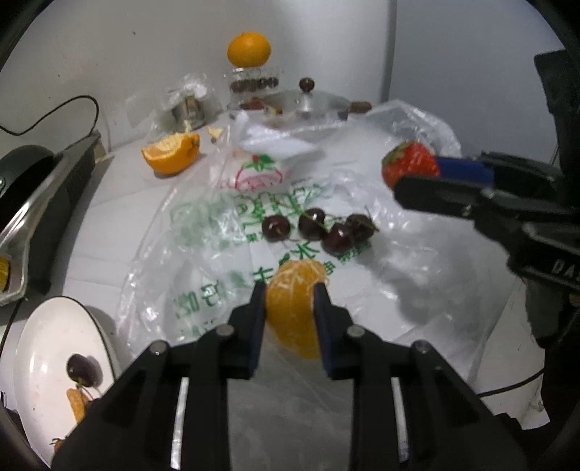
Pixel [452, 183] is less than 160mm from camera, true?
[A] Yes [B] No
A
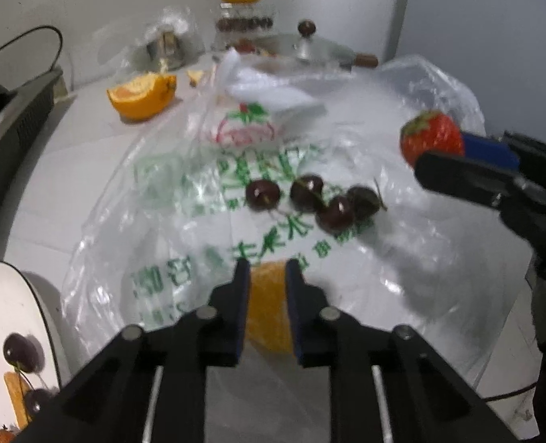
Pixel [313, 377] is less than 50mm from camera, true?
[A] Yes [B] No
B
